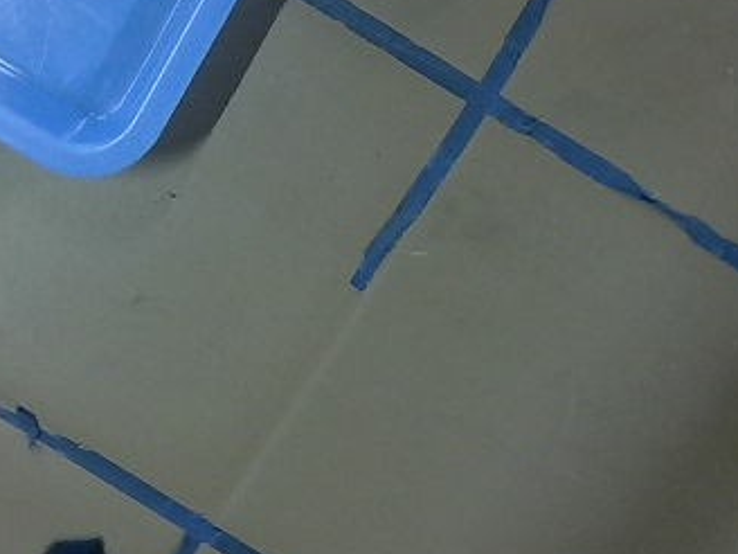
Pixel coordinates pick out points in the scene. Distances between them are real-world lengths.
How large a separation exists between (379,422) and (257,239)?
101 millimetres

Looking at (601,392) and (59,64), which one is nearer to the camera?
(59,64)

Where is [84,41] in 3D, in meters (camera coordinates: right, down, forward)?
(-0.126, -0.104, 0.452)

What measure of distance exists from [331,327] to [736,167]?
0.630 feet

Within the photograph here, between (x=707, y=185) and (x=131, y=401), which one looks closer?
(x=707, y=185)

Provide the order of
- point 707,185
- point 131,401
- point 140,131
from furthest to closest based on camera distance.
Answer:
point 131,401, point 707,185, point 140,131

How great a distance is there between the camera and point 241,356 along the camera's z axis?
485 mm

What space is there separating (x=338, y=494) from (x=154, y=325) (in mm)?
117

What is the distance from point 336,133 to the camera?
0.460 meters

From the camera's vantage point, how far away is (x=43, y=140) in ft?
1.427

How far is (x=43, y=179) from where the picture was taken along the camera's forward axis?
0.468 m

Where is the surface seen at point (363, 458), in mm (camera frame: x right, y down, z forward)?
(-3, 83, 495)

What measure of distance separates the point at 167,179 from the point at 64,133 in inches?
1.99

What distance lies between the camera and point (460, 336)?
1.574 feet

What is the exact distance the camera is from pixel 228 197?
46.8 cm

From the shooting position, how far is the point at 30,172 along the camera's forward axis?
467 millimetres

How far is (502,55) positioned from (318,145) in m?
0.090

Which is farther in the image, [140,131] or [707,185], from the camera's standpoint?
[707,185]

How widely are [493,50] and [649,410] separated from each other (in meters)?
0.178

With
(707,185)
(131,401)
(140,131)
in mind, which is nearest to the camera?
(140,131)

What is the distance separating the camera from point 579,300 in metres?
0.474

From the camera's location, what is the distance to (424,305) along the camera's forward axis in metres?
0.477

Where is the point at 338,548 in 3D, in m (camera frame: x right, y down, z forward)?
(-0.015, 0.127, 0.505)
